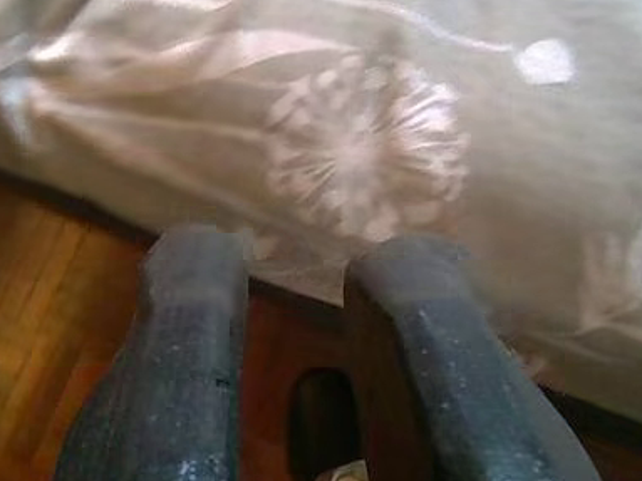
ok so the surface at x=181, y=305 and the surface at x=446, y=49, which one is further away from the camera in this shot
The surface at x=446, y=49 sits farther back.
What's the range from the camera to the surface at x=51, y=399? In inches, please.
Somewhere near 27.1 inches.
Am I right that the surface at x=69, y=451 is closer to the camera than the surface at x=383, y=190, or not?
Yes.
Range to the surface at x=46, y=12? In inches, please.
About 10.8 inches.
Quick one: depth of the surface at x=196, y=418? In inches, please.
2.4 inches, roughly.
